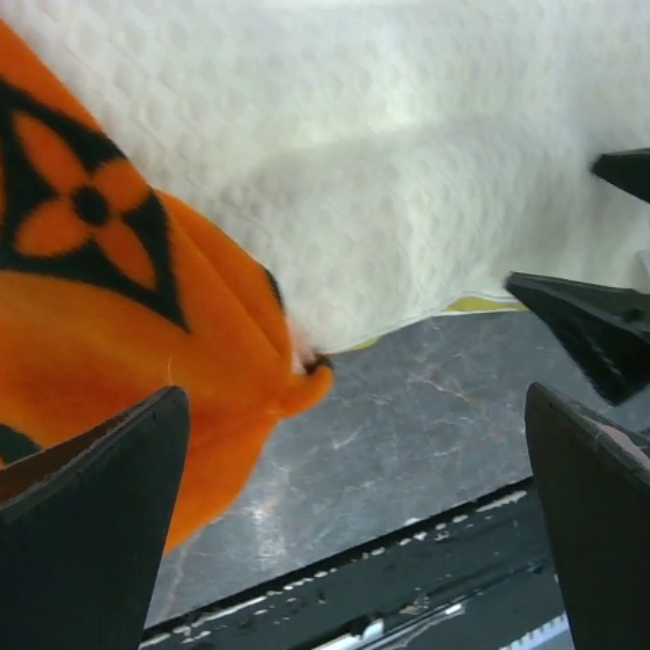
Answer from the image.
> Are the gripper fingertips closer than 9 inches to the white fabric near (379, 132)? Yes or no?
yes
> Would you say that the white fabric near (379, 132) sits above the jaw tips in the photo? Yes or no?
yes
